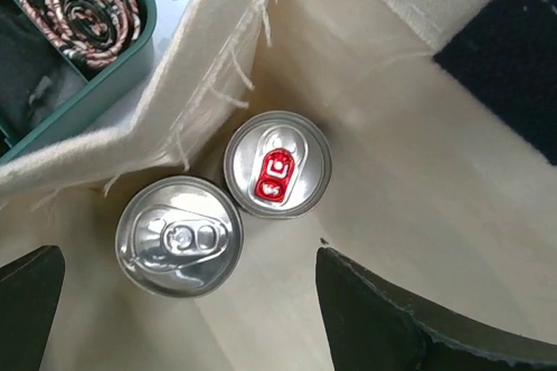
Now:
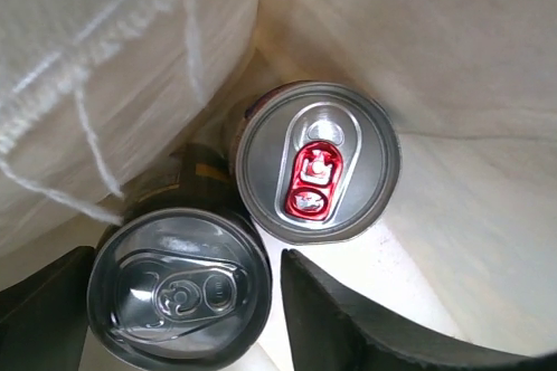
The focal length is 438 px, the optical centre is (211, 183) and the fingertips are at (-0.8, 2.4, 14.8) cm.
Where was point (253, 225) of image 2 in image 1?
[233, 202]
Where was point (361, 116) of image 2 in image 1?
[309, 138]
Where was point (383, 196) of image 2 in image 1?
[319, 192]
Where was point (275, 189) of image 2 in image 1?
[249, 178]
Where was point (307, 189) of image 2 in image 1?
[270, 180]
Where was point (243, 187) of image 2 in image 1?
[229, 174]
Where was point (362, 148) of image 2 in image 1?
[308, 157]
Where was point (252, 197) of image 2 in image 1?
[234, 182]
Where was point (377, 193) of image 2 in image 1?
[316, 190]
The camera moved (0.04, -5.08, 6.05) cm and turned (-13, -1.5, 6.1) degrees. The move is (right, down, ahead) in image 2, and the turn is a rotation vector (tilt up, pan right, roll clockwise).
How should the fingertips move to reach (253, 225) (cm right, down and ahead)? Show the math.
Match in image 1: (233, 202)
Lens distortion: small
Without the rotation = (233, 202) rotated by (13, 1.5, -6.1) degrees = (242, 99)
Parallax in y = 99 - 225 = -126 px
Pixels from centre = 99 - 183 = -84 px
Depth = (focal length × move down - pixels from centre × move ahead) / parallax = (438 × (-5.08) - (-84) × 6.05) / (-126) = (-2225.04 - (-508.2)) / (-126) = -1716.84 / (-126) = 13.6 cm
Right of the camera = (x - centre x) × depth / focal length = (253 - 211) × 13.6 / 438 = 1.3 cm
Down from the camera = (y - centre y) × depth / focal length = (225 - 183) × 13.6 / 438 = 1.3 cm
Offset = (right, down, depth) - fingertips = (1.3, 1.3, 13.6) - (-0.8, 2.4, 14.8) = (2.1, -1.1, -1.2) cm
Would closing now pinch that exact spot? maybe
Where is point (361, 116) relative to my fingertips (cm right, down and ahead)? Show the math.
Match in image 1: (309, 138)
Lens distortion: small
Without the rotation = (309, 138) rotated by (13, 1.5, -6.1) degrees = (316, 21)
Parallax in y = 21 - 116 = -95 px
Pixels from centre = 21 - 183 = -162 px
Depth = (focal length × move down - pixels from centre × move ahead) / parallax = (438 × (-5.08) - (-162) × 6.05) / (-95) = (-2225.04 - (-980.1)) / (-95) = -1244.94 / (-95) = 13.1 cm
Right of the camera = (x - centre x) × depth / focal length = (361 - 211) × 13.1 / 438 = 4.5 cm
Down from the camera = (y - centre y) × depth / focal length = (116 - 183) × 13.1 / 438 = -2.0 cm
Offset = (right, down, depth) - fingertips = (4.5, -2.0, 13.1) - (-0.8, 2.4, 14.8) = (5.3, -4.4, -1.7) cm
Would closing now pinch that exact spot? no
